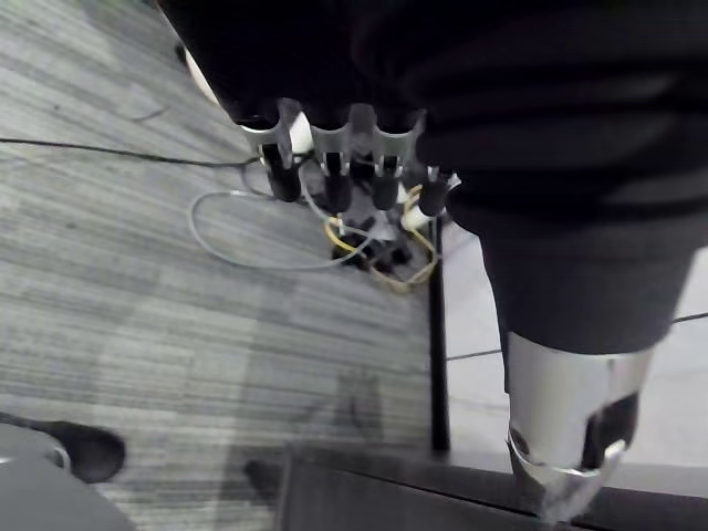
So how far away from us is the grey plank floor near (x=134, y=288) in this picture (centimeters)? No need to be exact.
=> 56 centimeters
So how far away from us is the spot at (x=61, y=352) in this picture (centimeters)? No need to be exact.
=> 48 centimeters
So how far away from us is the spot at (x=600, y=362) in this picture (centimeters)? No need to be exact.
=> 7 centimeters
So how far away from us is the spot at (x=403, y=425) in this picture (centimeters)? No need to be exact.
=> 77 centimeters
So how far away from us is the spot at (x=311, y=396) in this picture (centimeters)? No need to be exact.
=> 67 centimeters
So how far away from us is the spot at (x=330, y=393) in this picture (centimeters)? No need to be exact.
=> 69 centimeters
